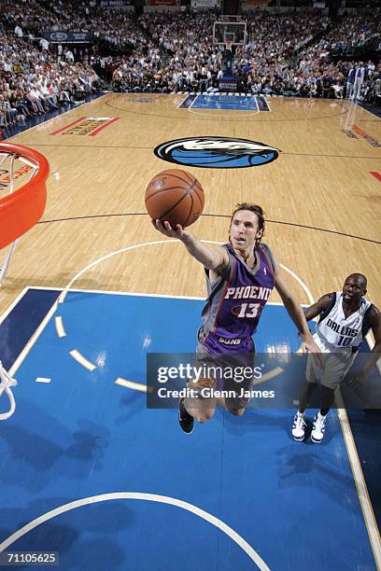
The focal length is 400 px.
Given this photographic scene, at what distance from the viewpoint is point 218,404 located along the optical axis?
367 centimetres

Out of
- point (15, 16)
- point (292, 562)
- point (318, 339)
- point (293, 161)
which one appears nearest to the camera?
point (292, 562)

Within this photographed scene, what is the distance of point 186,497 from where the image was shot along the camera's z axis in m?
2.98

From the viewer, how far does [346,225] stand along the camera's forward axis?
24.3 ft

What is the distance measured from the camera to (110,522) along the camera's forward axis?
9.25 ft

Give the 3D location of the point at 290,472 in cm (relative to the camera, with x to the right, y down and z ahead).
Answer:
(80, 149, 318)

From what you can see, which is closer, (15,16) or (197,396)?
(197,396)

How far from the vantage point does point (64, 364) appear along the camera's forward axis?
13.7 feet

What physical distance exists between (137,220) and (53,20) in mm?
27667

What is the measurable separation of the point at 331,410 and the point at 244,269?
2.01 meters

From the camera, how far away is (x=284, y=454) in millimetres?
3318

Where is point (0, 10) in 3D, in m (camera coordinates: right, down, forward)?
(-11.52, -16.67, 24.28)

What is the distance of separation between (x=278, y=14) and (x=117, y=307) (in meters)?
35.6

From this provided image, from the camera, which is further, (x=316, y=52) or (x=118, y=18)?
(x=118, y=18)

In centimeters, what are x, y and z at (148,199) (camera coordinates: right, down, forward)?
(-26, -53, 247)

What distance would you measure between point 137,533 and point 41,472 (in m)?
0.92

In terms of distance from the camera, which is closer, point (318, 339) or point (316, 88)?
point (318, 339)

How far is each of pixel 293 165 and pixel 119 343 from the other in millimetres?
8173

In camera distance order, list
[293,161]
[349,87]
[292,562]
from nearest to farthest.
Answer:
[292,562], [293,161], [349,87]

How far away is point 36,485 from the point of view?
120 inches

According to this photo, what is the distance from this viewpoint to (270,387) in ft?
13.2

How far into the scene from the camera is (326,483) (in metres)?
3.11

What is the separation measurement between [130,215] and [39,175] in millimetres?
4913
